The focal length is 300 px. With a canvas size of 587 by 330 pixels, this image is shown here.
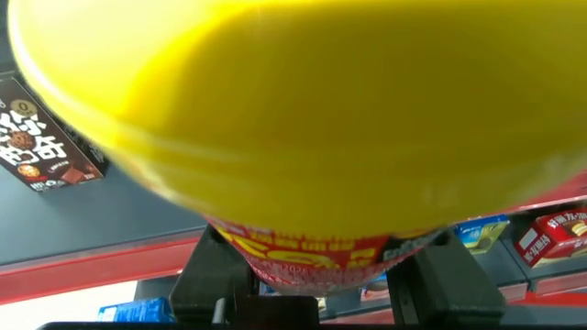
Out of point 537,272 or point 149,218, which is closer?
point 149,218

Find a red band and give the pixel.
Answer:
(156,261)

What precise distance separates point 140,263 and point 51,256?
83 mm

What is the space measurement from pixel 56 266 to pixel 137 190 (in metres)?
0.108

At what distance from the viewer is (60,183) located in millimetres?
390

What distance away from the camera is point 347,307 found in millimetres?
626

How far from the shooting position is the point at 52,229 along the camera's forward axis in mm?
330

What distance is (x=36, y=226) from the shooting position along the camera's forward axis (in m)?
0.332

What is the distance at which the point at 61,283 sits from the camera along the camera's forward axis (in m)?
0.322

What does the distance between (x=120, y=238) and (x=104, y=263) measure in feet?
0.100

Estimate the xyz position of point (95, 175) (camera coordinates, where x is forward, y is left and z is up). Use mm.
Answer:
(389, 253, -8)

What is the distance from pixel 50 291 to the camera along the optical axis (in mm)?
329

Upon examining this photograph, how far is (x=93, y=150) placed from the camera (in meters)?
0.370

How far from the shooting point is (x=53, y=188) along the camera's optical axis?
390 millimetres

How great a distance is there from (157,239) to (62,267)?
0.316 ft

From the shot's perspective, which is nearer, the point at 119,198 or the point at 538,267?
the point at 119,198

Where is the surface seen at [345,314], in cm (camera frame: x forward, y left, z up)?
(61.9, -11.2, -30.0)
